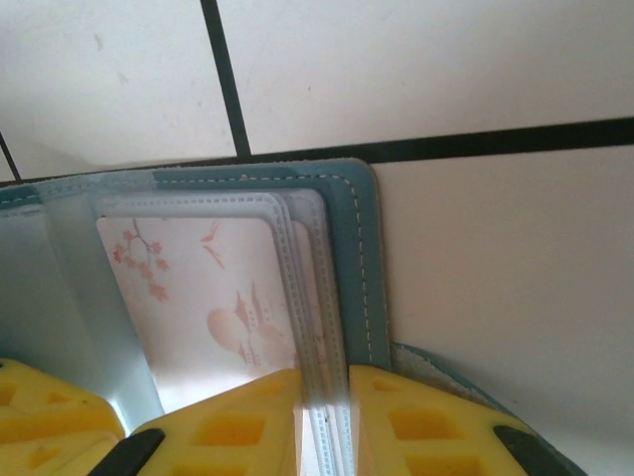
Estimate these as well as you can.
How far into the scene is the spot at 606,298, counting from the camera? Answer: Roughly 0.065 m.
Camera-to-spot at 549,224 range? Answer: Roughly 0.065 m.
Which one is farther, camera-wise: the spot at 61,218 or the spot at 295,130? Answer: The spot at 61,218.
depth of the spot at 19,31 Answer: Roughly 0.106 m.
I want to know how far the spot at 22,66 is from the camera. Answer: Roughly 0.111 m.
